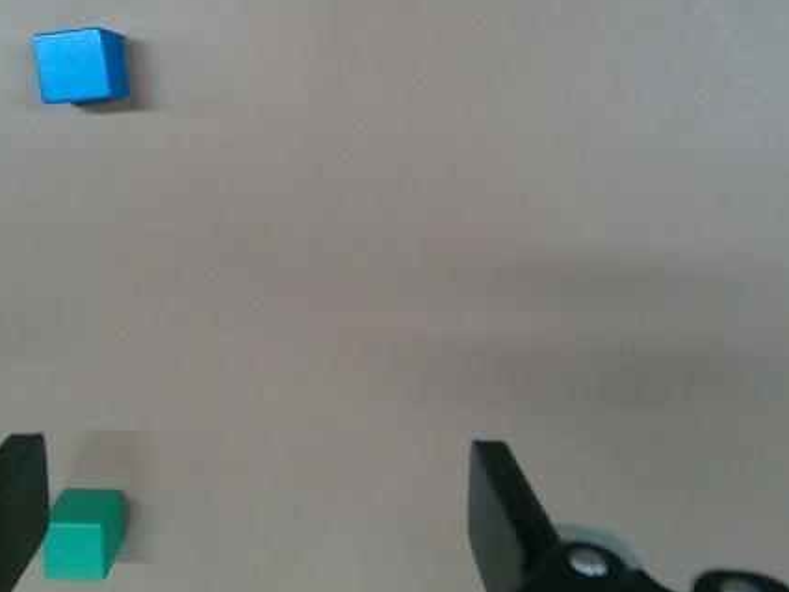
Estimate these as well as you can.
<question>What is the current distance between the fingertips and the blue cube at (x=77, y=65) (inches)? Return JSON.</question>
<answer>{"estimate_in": 15.6}</answer>
